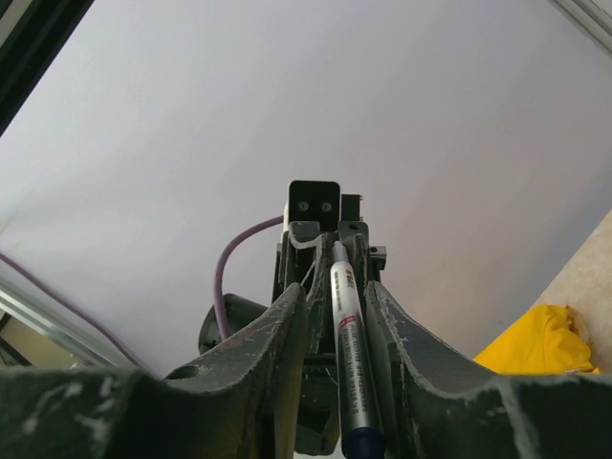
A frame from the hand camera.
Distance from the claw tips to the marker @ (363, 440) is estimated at 6.6 cm.
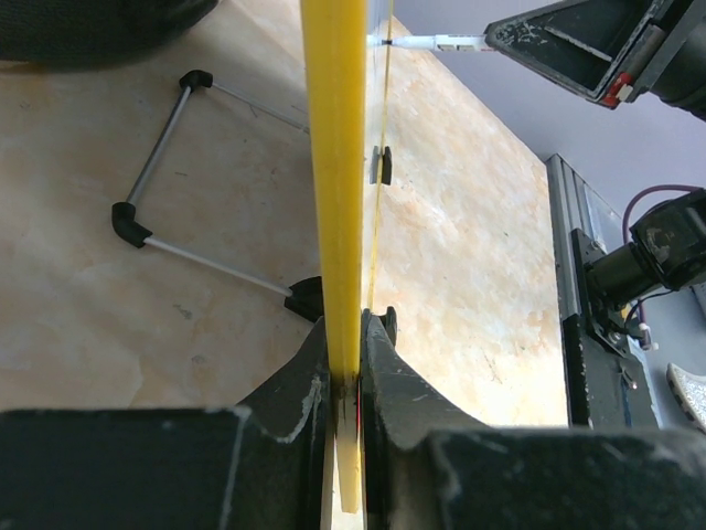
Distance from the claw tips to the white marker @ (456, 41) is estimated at 24.9 cm.
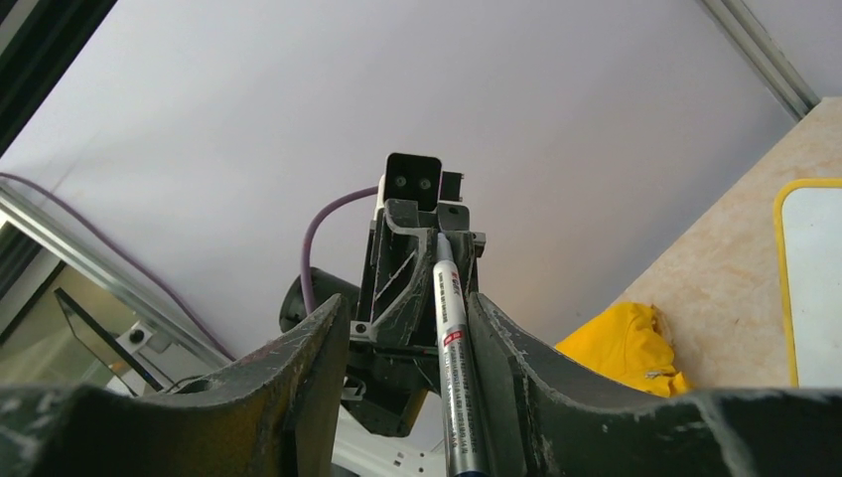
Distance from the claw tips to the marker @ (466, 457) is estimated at 5.8 cm.
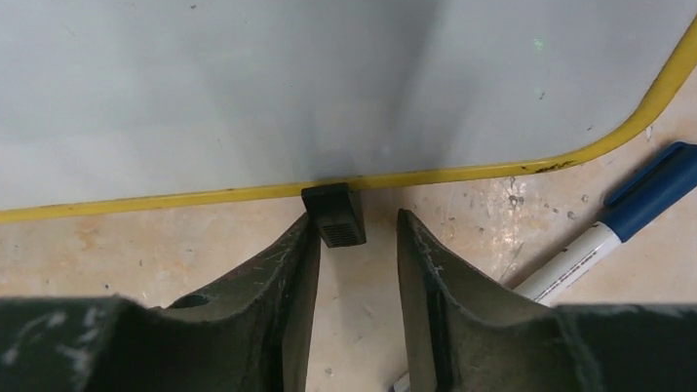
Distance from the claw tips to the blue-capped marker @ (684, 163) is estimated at 11.0 cm.
